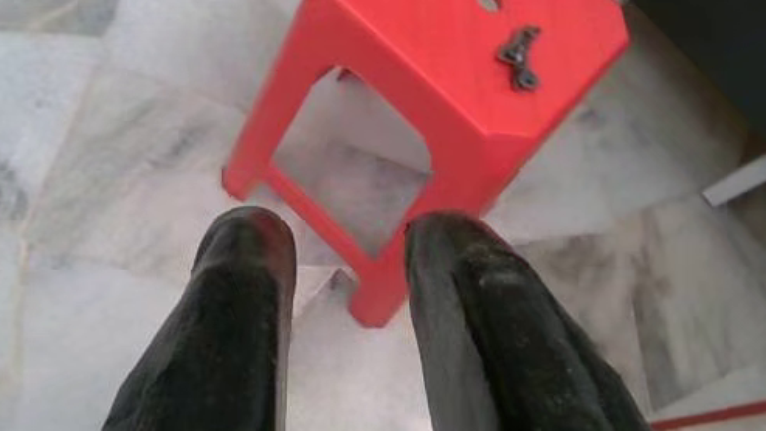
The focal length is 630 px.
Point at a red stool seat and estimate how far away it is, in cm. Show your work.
Position in the image: (389, 13)
Opposite edges: (302, 1), (509, 179)
Apparent span = sqrt((509 - 302)**2 + (179 - 1)**2) = 273 px
Actual span ~ 26.9 cm
Distance from the camera = focal length * actual span / apparent span = 630 * 26.9 / 273 = 62.1 cm
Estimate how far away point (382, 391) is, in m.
0.912
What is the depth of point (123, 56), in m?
1.017
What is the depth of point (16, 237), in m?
0.873
